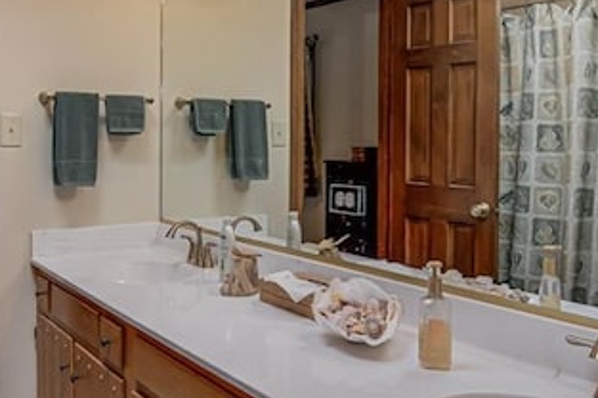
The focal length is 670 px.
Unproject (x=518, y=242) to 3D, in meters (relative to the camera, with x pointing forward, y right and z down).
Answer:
(1.63, 0.51, 0.10)

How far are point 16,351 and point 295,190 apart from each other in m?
1.31

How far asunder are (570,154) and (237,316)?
2.96ft

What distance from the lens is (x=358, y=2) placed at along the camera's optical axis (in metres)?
2.07

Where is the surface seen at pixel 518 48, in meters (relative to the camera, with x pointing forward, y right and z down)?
(1.61, 0.50, -0.35)

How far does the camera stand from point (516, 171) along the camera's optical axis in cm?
163

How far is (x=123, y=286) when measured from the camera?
2144 millimetres

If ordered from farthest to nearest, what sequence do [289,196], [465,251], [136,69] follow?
[136,69] > [289,196] > [465,251]

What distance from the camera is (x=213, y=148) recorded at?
2.84 m

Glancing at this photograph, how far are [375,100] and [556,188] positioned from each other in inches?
24.9

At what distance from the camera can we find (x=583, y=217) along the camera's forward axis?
4.96ft

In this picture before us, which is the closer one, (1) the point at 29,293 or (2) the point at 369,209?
(2) the point at 369,209

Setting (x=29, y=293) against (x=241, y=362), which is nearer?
(x=241, y=362)

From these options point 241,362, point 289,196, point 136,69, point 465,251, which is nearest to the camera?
point 241,362

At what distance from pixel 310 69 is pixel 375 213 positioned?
59 centimetres

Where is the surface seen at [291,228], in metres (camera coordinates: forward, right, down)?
(2.34, -0.03, 0.10)

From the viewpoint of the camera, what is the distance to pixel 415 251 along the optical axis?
6.13 feet

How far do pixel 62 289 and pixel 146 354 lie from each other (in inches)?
29.3

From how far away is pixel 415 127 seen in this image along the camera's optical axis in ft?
6.21

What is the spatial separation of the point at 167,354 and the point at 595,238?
3.27 ft

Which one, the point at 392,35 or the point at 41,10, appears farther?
the point at 41,10

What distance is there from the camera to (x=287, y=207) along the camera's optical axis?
94.0 inches

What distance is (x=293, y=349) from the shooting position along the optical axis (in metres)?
1.53
